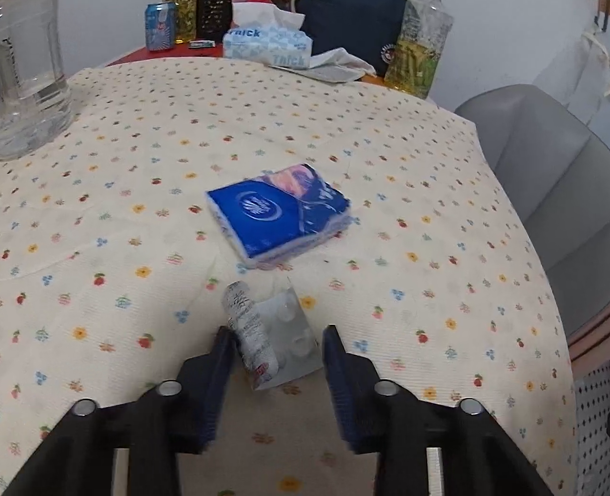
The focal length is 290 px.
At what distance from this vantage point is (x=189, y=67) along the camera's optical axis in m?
0.357

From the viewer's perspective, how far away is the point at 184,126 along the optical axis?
23.7cm

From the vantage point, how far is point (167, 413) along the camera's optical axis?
62 mm

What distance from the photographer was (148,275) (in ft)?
0.450

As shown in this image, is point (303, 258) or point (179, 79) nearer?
point (303, 258)

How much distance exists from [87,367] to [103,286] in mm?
45

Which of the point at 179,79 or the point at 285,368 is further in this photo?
the point at 179,79

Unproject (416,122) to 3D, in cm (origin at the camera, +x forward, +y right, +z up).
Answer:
(35.3, 15.4, 17.0)

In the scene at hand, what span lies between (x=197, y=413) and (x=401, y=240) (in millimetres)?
167

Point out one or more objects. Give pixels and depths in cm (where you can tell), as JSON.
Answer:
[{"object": "flowered tablecloth", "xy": [86, 251], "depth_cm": 13.7}, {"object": "crumpled silver pill blister", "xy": [271, 336], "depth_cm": 11.2}, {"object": "blue tissue pack", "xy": [279, 210], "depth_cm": 15.8}, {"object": "tissue box", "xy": [269, 46], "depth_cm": 37.3}, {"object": "large clear water jug", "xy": [16, 62]}]

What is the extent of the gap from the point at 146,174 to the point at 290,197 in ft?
0.367

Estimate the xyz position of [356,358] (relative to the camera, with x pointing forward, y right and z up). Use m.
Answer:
(0.096, 0.019, -0.038)

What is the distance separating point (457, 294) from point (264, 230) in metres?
0.130

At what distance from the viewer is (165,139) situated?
22.0cm

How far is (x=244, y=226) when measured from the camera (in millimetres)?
146

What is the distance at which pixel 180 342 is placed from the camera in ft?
0.393

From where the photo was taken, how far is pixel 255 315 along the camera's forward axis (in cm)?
11.5

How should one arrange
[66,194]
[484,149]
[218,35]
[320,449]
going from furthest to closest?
[218,35], [484,149], [66,194], [320,449]
